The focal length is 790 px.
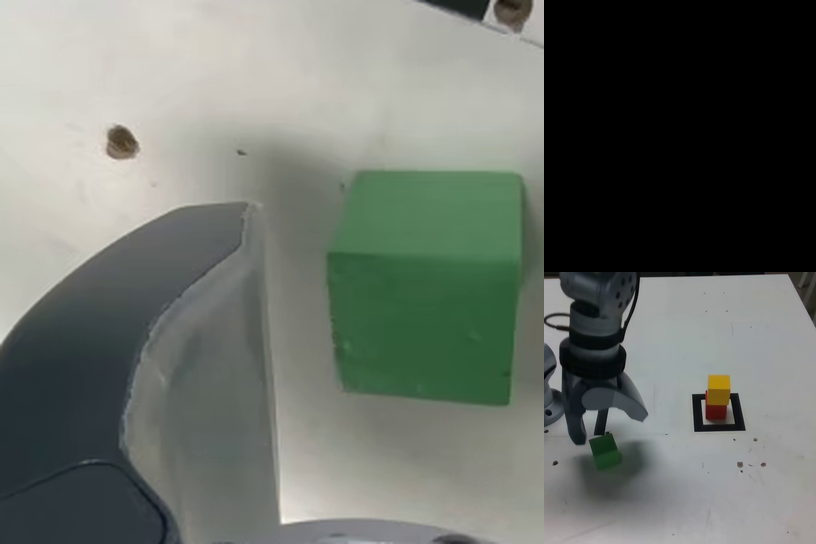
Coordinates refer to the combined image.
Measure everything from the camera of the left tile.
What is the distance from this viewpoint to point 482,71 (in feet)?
0.583

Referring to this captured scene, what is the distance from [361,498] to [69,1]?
18.3 cm

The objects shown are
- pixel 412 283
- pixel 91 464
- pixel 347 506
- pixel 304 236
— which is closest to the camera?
pixel 91 464

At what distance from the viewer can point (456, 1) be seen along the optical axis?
171mm

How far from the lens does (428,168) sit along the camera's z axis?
0.194m

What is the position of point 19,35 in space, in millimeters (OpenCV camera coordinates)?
(-65, -61, 201)

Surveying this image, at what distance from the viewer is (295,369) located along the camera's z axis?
0.243 metres

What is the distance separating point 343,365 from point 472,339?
3.0 centimetres

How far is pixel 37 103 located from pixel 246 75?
0.061 metres

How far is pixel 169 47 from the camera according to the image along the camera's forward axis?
19.3 cm

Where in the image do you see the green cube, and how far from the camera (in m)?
[428, 289], 0.166 m

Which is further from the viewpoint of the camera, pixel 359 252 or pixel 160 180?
pixel 160 180

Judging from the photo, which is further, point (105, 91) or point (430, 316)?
point (105, 91)

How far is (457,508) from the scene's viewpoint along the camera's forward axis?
0.856ft

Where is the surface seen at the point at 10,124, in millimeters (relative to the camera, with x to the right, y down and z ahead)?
(-73, -41, 218)

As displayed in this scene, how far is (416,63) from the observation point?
180mm

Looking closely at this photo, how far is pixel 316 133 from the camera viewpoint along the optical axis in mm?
196

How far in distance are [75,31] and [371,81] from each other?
0.075m
